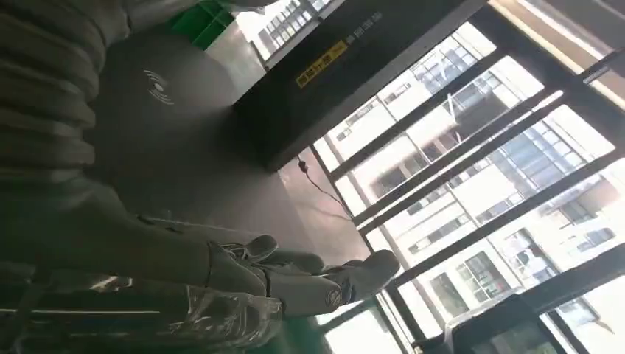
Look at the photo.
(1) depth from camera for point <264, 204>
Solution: 0.428 metres
